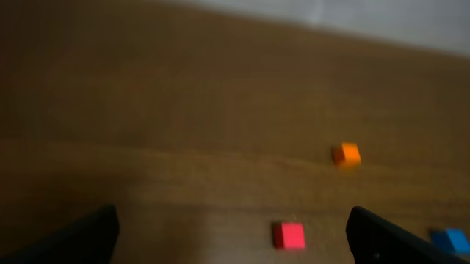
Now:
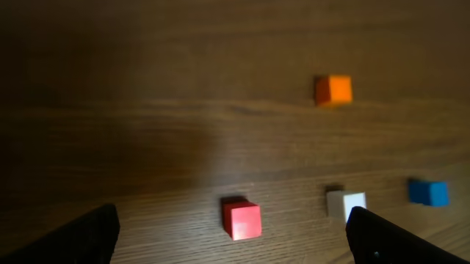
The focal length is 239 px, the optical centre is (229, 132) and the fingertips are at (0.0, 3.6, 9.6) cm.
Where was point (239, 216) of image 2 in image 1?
[288, 230]
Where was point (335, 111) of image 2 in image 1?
[351, 171]
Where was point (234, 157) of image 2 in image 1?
[279, 194]
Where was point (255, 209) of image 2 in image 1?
[300, 226]
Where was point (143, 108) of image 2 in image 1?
[210, 155]
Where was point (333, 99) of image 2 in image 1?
[346, 159]
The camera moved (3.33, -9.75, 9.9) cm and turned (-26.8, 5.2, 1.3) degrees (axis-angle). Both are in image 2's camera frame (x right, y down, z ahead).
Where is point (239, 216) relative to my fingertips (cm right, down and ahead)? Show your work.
Match in image 1: (288, 230)
Lens distortion: small
Without the rotation = (288, 230) rotated by (26.8, -5.2, -1.3) degrees = (263, 112)
Parallax in y = 112 - 216 = -104 px
Pixels from centre = 112 - 132 = -20 px
Depth = (focal length * move down - pixels from centre * move ahead) / parallax = (239 * (-9.75) - (-20) * 9.9) / (-104) = (-2330.25 - (-198)) / (-104) = -2132.25 / (-104) = 20.5 cm
Right of the camera = (x - centre x) * depth / focal length = (239 - 229) * 20.5 / 239 = 0.9 cm
Down from the camera = (y - centre y) * depth / focal length = (216 - 132) * 20.5 / 239 = 7.2 cm
Offset = (right, down, depth) - fingertips = (0.9, 7.2, 20.5) - (0.0, 3.6, 9.6) = (0.9, 3.6, 10.9) cm
Would closing now pinch that exact spot? no
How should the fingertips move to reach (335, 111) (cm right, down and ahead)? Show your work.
Match in image 1: (351, 171)
Lens distortion: small
Without the rotation = (351, 171) rotated by (26.8, -5.2, -1.3) degrees = (328, 55)
Parallax in y = 55 - 111 = -56 px
Pixels from centre = 55 - 132 = -77 px
Depth = (focal length * move down - pixels from centre * move ahead) / parallax = (239 * (-9.75) - (-77) * 9.9) / (-56) = (-2330.25 - (-762.3)) / (-56) = -1567.95 / (-56) = 28.0 cm
Right of the camera = (x - centre x) * depth / focal length = (335 - 229) * 28.0 / 239 = 12.4 cm
Down from the camera = (y - centre y) * depth / focal length = (111 - 132) * 28.0 / 239 = -2.5 cm
Offset = (right, down, depth) - fingertips = (12.4, -2.5, 28.0) - (0.0, 3.6, 9.6) = (12.4, -6.1, 18.4) cm
Would closing now pinch that exact spot? no
